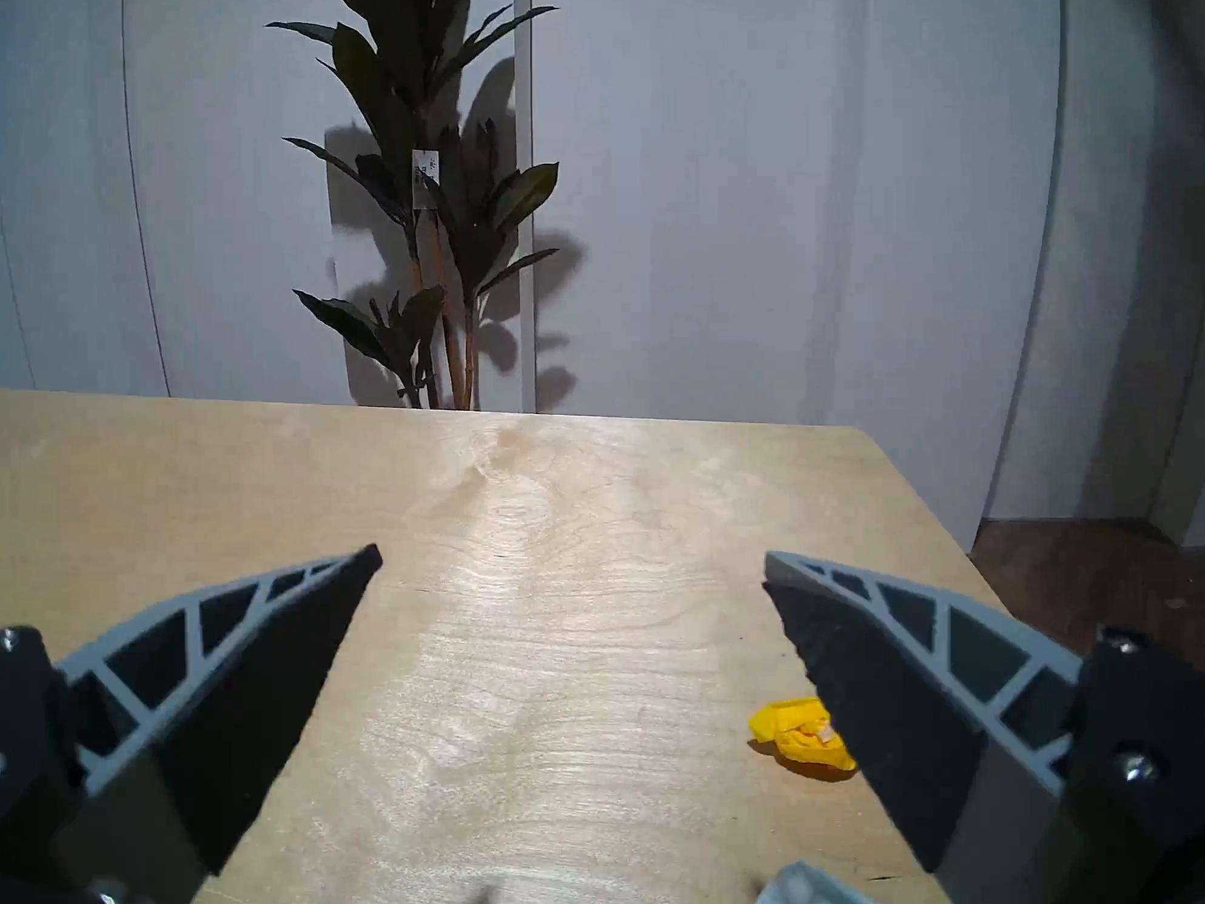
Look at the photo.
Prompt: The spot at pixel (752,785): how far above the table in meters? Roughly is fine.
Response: 0.00 m

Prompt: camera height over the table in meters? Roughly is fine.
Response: 0.21 m

